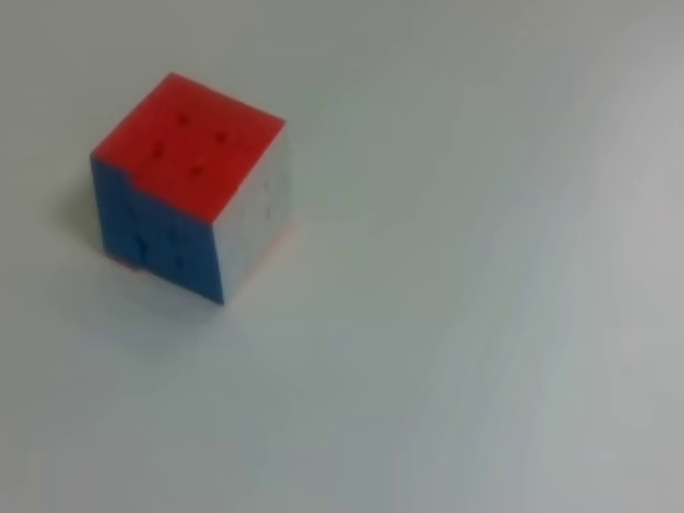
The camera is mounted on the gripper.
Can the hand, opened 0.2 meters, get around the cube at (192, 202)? yes
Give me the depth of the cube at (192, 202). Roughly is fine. 41 centimeters.
